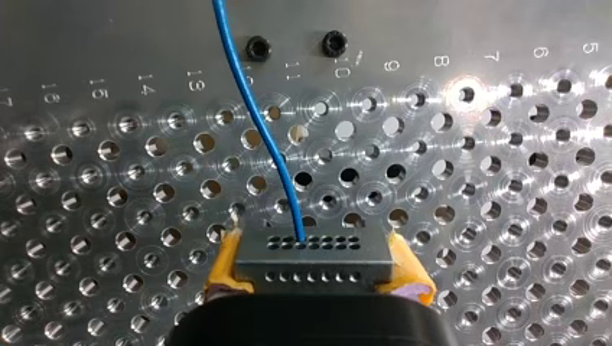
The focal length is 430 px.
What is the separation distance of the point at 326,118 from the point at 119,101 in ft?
0.28

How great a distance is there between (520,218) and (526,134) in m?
0.04

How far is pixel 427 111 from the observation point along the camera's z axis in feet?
0.59

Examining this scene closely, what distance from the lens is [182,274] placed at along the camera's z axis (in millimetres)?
198

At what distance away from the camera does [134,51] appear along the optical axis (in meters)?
0.18

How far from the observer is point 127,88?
0.18 metres

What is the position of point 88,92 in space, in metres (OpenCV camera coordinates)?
(-0.090, -0.038, 0.179)

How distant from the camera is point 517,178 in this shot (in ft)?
0.61

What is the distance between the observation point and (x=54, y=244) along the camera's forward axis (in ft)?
0.63

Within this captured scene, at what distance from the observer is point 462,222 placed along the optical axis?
0.627ft

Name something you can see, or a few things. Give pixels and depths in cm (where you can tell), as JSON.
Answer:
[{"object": "perforated tabletop", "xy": [505, 180], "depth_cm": 18.8}, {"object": "grey connector", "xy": [313, 248]}]

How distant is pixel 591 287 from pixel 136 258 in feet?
0.67

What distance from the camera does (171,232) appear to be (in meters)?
0.19

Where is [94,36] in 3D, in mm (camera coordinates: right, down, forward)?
(-85, -59, 175)

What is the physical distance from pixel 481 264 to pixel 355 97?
3.68 inches
